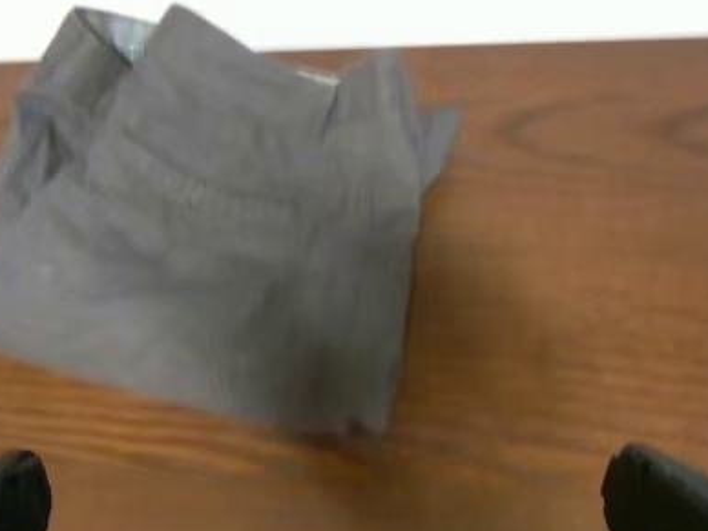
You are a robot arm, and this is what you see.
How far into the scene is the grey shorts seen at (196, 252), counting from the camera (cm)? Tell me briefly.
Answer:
About 35.4 cm.
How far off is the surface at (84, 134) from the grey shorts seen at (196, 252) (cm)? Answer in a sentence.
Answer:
They're about 11.7 cm apart.
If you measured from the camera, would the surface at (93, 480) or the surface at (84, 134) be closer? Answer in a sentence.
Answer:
The surface at (93, 480) is closer.
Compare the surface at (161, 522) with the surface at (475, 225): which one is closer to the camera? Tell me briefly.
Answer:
the surface at (161, 522)
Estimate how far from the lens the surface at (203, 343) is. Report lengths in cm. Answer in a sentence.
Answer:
It's 32.3 cm away.
